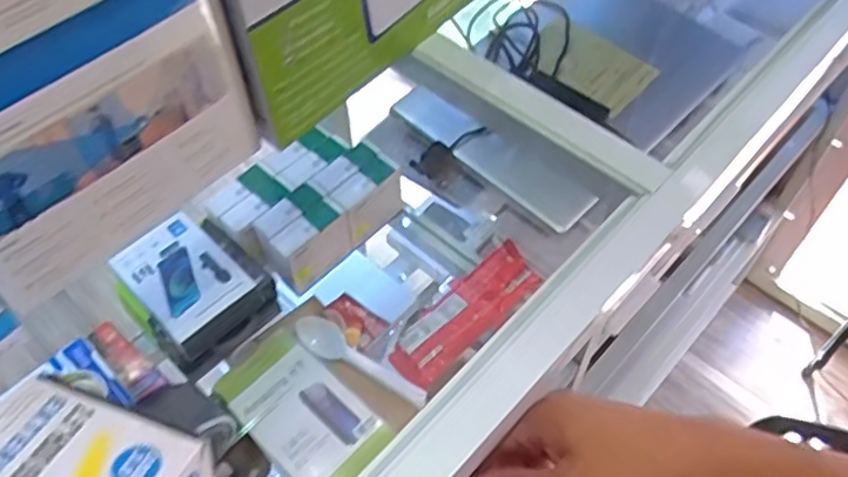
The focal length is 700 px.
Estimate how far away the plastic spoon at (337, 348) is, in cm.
65.9
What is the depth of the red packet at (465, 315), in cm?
68.6
